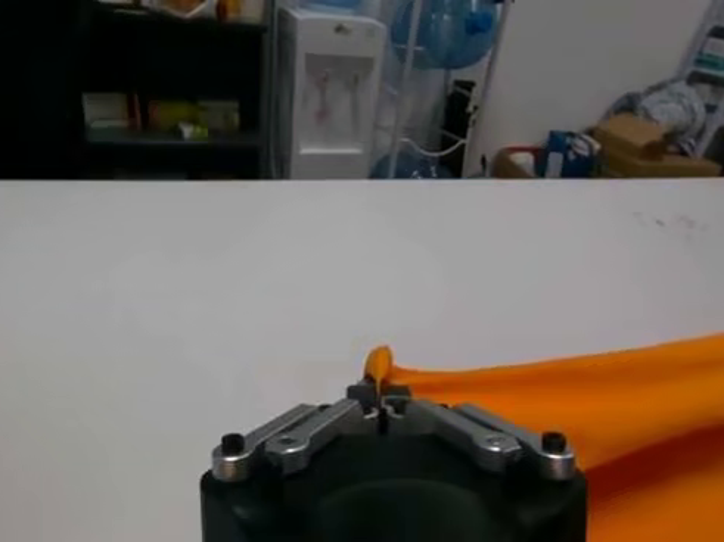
In this image, the depth of the spot at pixel <39, 289> is roughly 387 millimeters.
Of the spot at pixel <0, 318> and the spot at pixel <205, 22>, the one farther from the camera is the spot at pixel <205, 22>.
In terms of distance to the camera, between the spot at pixel <24, 205> and the spot at pixel <359, 352> the larger belongs to the spot at pixel <24, 205>.
For the spot at pixel <698, 323> versus the spot at pixel <105, 477>, the deeper object is the spot at pixel <698, 323>.
The actual distance between the spot at pixel <24, 205> and the spot at pixel <0, 318> is close to 193 millimeters.
The straight-line distance between the spot at pixel <39, 289> and the spot at pixel <205, 22> is 1309 millimeters.
